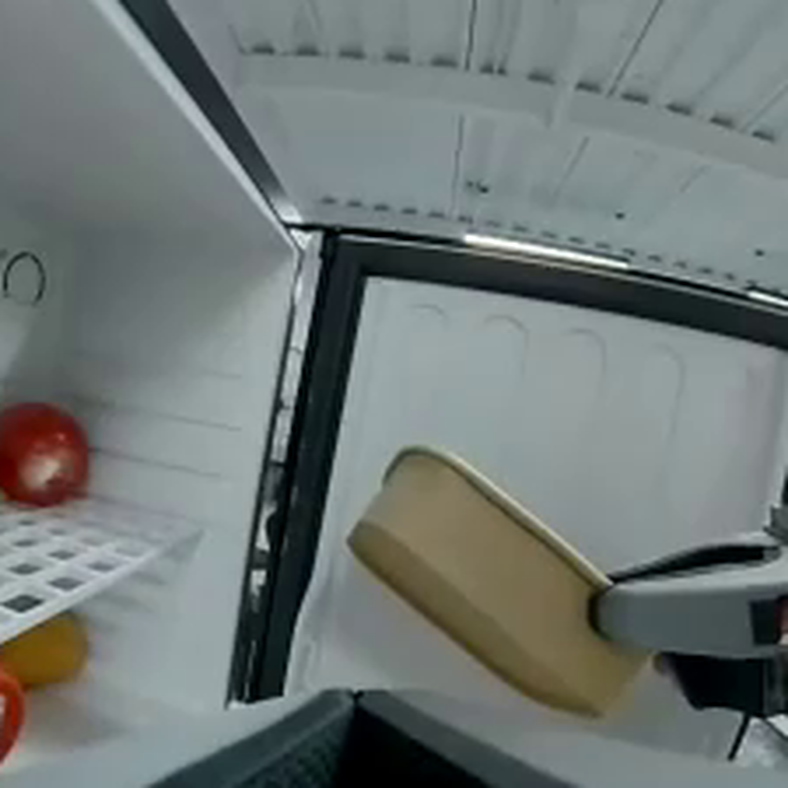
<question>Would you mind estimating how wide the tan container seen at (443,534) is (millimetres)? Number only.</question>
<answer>62</answer>
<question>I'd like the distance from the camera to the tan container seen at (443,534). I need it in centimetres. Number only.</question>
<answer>22.6</answer>
